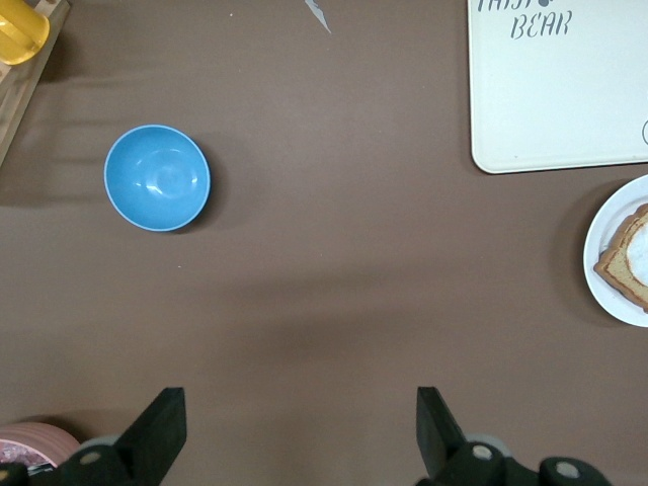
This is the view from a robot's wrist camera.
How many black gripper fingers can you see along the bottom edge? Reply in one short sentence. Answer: There are two black gripper fingers.
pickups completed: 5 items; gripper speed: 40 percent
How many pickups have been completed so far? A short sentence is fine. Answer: So far, 5 items have been picked up.
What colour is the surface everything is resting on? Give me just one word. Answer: Brown
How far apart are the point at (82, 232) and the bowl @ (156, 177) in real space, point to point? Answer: Around 13.6 cm
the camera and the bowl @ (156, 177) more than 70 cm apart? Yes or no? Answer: No
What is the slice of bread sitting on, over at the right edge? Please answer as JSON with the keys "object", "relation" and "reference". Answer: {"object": "slice of bread", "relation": "on", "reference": "white plate"}
